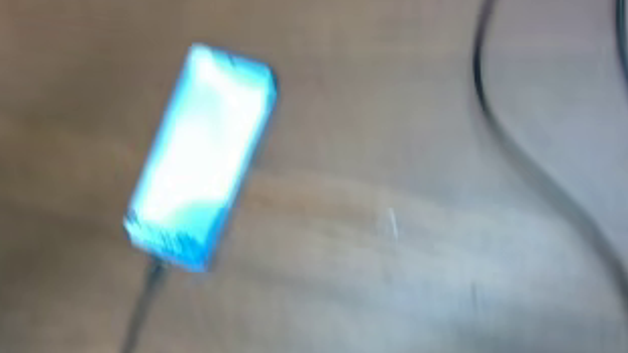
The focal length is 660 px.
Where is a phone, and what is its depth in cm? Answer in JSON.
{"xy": [225, 95], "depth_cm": 50.2}
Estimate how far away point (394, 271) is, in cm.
45.7
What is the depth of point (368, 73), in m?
0.47
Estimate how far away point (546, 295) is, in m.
0.42
